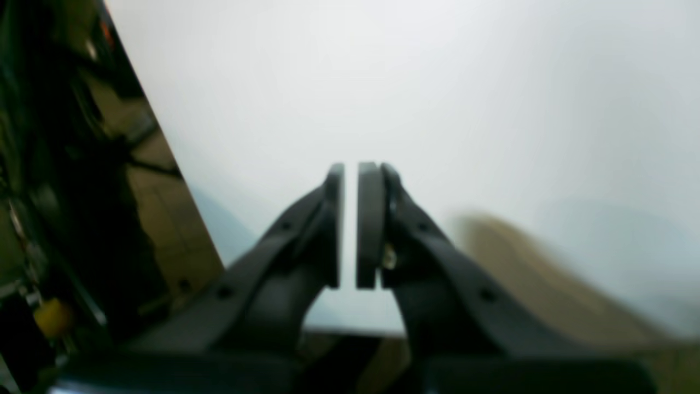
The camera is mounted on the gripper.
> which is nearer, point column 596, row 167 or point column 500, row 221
point column 596, row 167
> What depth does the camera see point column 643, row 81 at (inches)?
4.4 in
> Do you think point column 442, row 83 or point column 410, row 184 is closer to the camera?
point column 442, row 83
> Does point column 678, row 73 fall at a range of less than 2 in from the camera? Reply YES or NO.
NO
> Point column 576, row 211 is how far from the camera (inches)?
5.5 in
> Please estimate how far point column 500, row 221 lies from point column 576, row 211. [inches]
1.3 in
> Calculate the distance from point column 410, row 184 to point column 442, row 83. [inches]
2.4 in
